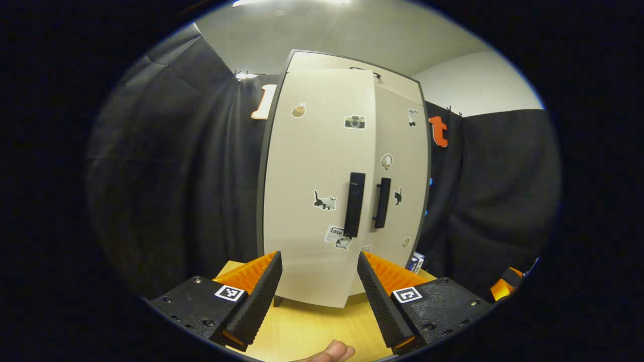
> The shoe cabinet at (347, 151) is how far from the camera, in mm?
Roughly 334 mm
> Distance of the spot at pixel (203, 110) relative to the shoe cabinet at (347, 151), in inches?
Roughly 30.0 in
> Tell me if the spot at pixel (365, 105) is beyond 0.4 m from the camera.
No
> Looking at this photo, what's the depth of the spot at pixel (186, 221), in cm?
Roughly 51.6 cm
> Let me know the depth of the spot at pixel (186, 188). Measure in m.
Roughly 0.537 m
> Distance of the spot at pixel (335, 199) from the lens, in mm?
Roughly 342 mm
